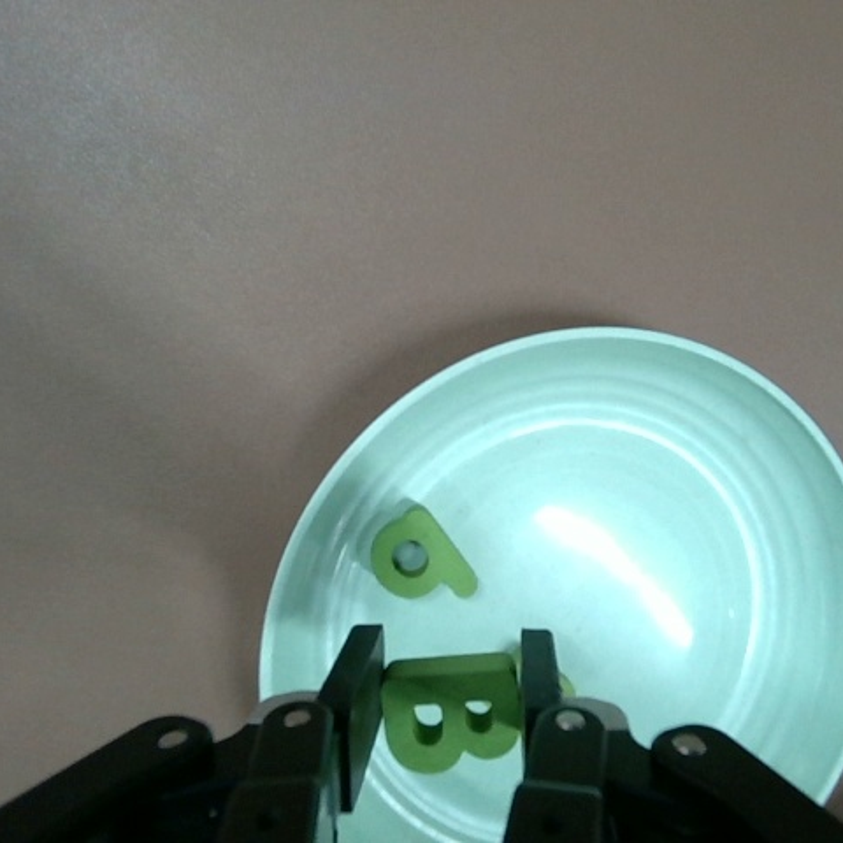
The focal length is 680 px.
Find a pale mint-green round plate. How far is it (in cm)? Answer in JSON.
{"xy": [641, 501], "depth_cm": 23.0}
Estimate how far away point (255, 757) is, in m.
0.104
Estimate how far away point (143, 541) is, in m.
0.200
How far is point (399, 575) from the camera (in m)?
0.205
